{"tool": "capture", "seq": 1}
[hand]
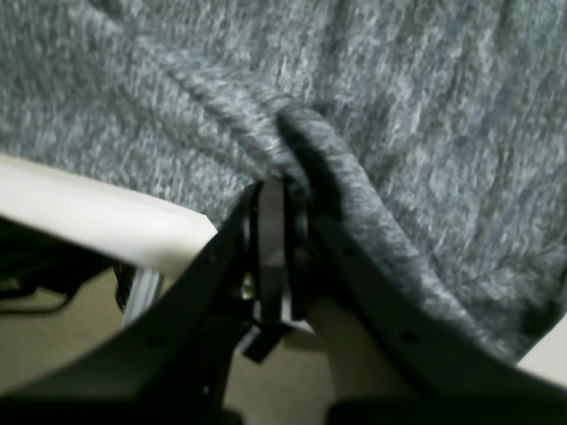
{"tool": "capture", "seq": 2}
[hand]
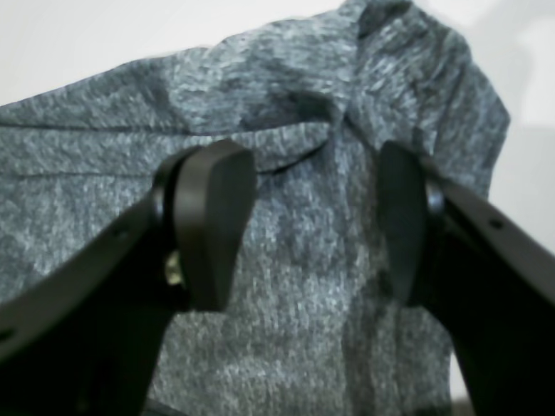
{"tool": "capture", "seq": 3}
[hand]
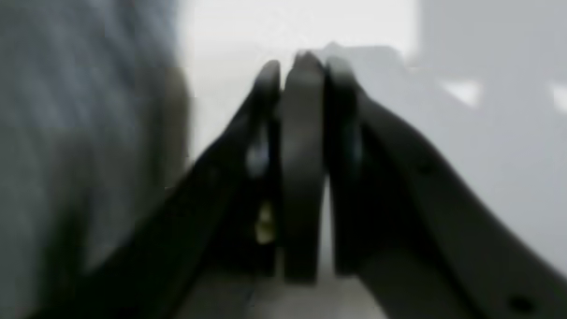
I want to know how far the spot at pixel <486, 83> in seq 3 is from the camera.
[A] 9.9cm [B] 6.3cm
A

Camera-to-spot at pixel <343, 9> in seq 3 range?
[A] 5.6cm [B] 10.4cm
B

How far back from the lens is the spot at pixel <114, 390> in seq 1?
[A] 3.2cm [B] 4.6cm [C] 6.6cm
B

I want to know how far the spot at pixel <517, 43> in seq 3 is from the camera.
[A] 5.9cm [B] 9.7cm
B

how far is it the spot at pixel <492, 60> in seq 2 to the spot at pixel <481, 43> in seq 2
0.6cm

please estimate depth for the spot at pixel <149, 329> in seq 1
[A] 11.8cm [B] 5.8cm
B

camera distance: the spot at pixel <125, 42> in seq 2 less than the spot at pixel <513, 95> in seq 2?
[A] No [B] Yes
A

